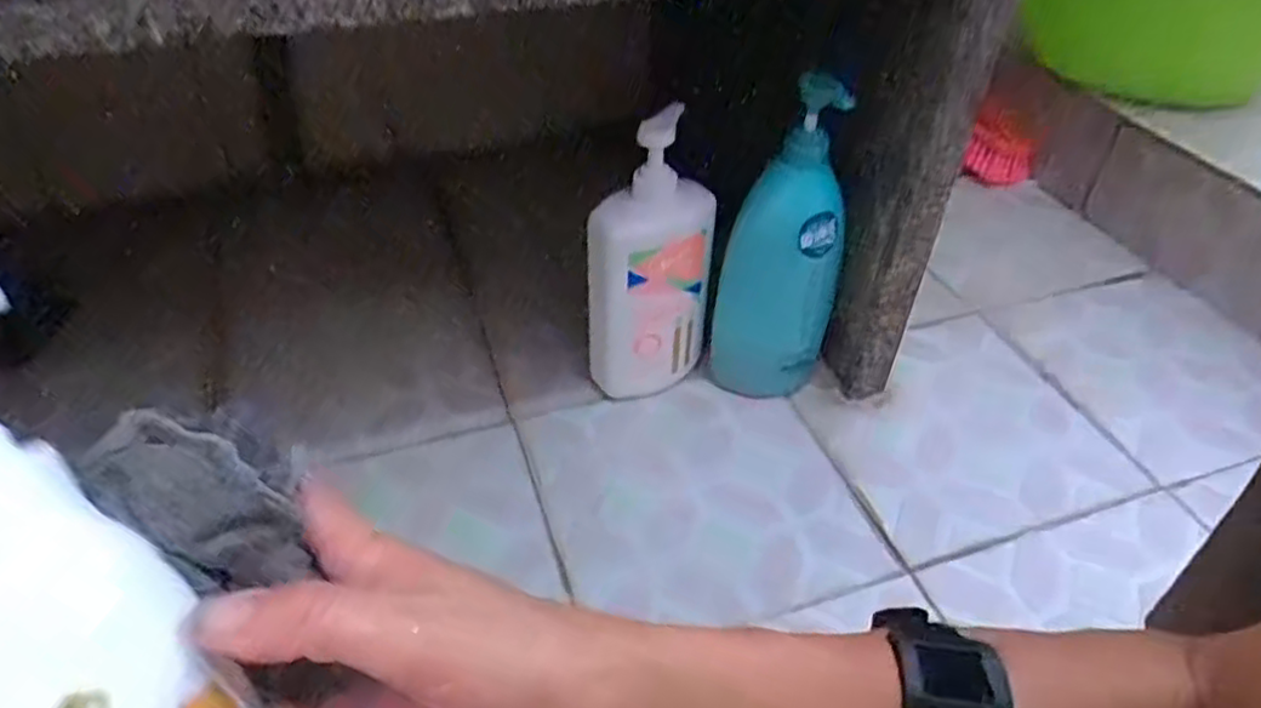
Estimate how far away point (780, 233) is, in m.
0.639
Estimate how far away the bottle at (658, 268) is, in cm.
67.8
